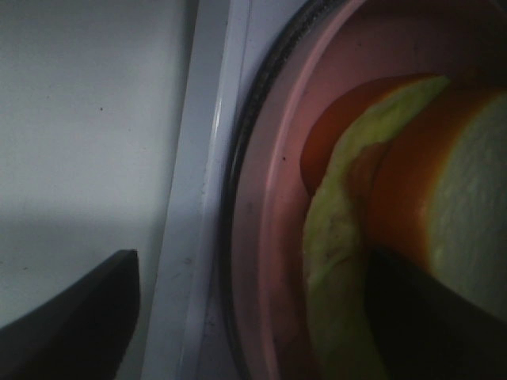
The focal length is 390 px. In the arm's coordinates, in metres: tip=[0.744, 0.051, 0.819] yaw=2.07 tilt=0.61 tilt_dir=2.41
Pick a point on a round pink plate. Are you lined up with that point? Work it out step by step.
Round pink plate: pixel (269, 238)
Spot straight below the gripper: (254, 277)
Gap right in the image ≈ -0.002 m
Gap up in the image ≈ 0.016 m
Image right, in the arm's axes = (cos(yaw), sin(yaw)) = (cos(2.07), sin(2.07)) = (-0.479, 0.878)
Image up, in the arm's axes = (-sin(yaw), cos(yaw)) = (-0.878, -0.479)
Move = gap right × image right + gap up × image up = -0.002 × (-0.479, 0.878) + 0.016 × (-0.878, -0.479) = (-0.013, -0.009) m
New position = tip + move = (0.744, 0.051) + (-0.013, -0.009) = (0.731, 0.042) m
Distance to move = √((-0.013)² + (-0.009)²) = 0.016 m
Lined up (within 0.02 m)? 0.016 < 0.02, so yes
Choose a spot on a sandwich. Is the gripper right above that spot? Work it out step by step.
Sandwich: pixel (396, 191)
Spot straight below the gripper: (254, 277)
Gap right in the image ≈ 0.047 m
Gap up in the image ≈ 0.024 m
Image right, in the arm's axes = (cos(yaw), sin(yaw)) = (cos(2.07), sin(2.07)) = (-0.479, 0.878)
Image up, in the arm's axes = (-sin(yaw), cos(yaw)) = (-0.878, -0.479)
Move = gap right × image right + gap up × image up = 0.047 × (-0.479, 0.878) + 0.024 × (-0.878, -0.479) = (-0.044, 0.030) m
New position = tip + move = (0.744, 0.051) + (-0.044, 0.030) = (0.700, 0.081) m
Distance to move = √((-0.044)² + 0.030²) = 0.053 m
Lined up (within 0.02 m)? 0.053 ≥ 0.02, so no
